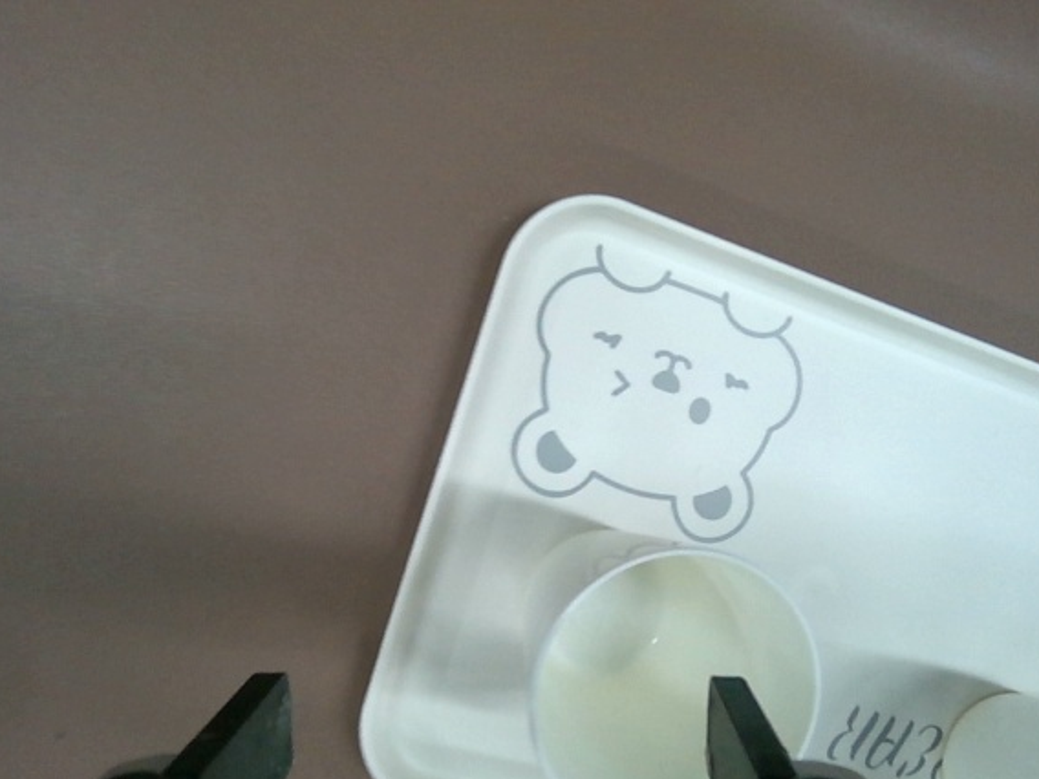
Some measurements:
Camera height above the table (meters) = 0.250
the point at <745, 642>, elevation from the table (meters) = 0.041
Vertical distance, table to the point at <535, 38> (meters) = 0.000
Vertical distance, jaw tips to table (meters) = 0.090
